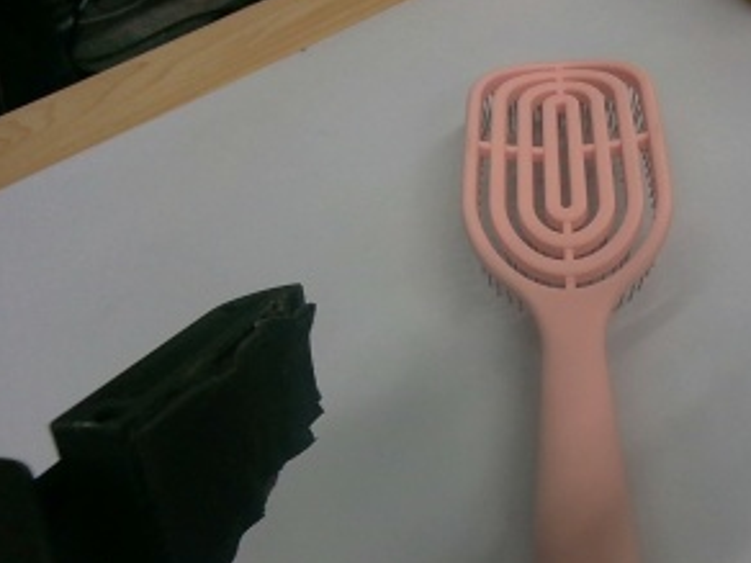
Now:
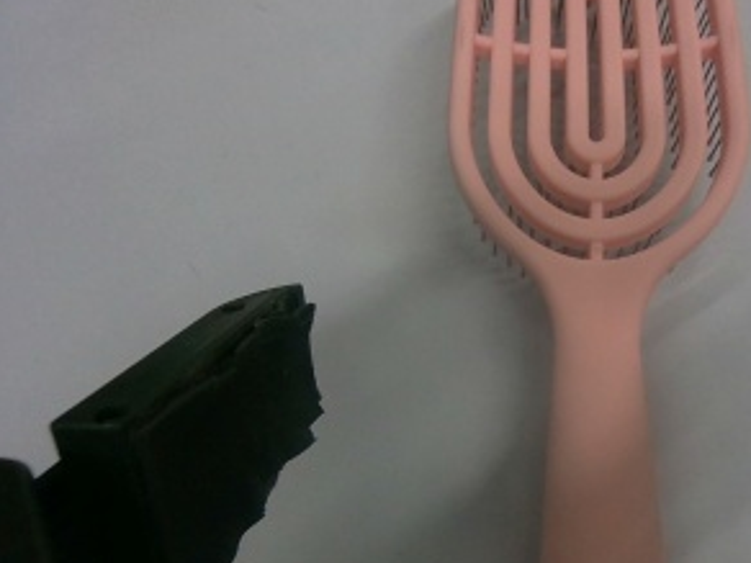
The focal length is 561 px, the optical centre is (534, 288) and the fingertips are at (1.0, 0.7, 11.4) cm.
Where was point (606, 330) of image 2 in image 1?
[579, 337]
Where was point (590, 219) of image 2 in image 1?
[564, 260]
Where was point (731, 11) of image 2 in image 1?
[657, 114]
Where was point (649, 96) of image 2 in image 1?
[602, 176]
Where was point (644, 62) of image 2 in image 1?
[598, 154]
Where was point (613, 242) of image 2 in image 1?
[582, 276]
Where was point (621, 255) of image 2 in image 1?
[588, 284]
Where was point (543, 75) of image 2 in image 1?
[527, 166]
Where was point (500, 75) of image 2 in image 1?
[497, 168]
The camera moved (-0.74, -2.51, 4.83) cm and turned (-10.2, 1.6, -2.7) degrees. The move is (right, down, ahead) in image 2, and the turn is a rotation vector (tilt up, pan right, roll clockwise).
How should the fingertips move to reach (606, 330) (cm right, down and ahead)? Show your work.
In image 1: (579, 337)
Lens distortion: small
With the camera's turn undone = (579, 337) rotated by (10.2, -1.6, 2.7) degrees = (563, 239)
Disparity in y = 239 - 330 = -91 px
Pixels from centre = 239 - 288 = -49 px
Depth = (focal length * move down - pixels from centre * move ahead) / disparity = (561 * (-2.51) - (-49) * 4.83) / (-91) = (-1408.11 - (-236.67)) / (-91) = -1171.44 / (-91) = 12.9 cm
Right of the camera = (x - centre x) * depth / focal length = (606 - 534) * 12.9 / 561 = 1.7 cm
Down from the camera = (y - centre y) * depth / focal length = (330 - 288) * 12.9 / 561 = 1.0 cm
Offset = (right, down, depth) - fingertips = (1.7, 1.0, 12.9) - (1.0, 0.7, 11.4) = (0.7, 0.3, 1.5) cm
Between the fingers? maybe
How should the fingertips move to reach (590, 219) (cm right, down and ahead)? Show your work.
In image 1: (564, 260)
Lens distortion: small
With the camera's turn undone = (564, 260) rotated by (10.2, -1.6, 2.7) degrees = (553, 159)
Disparity in y = 159 - 219 = -60 px
Pixels from centre = 159 - 288 = -129 px
Depth = (focal length * move down - pixels from centre * move ahead) / disparity = (561 * (-2.51) - (-129) * 4.83) / (-60) = (-1408.11 - (-623.07)) / (-60) = -785.04 / (-60) = 13.1 cm
Right of the camera = (x - centre x) * depth / focal length = (590 - 534) * 13.1 / 561 = 1.3 cm
Down from the camera = (y - centre y) * depth / focal length = (219 - 288) * 13.1 / 561 = -1.6 cm
Offset = (right, down, depth) - fingertips = (1.3, -1.6, 13.1) - (1.0, 0.7, 11.4) = (0.3, -2.3, 1.7) cm
Between the fingers? no
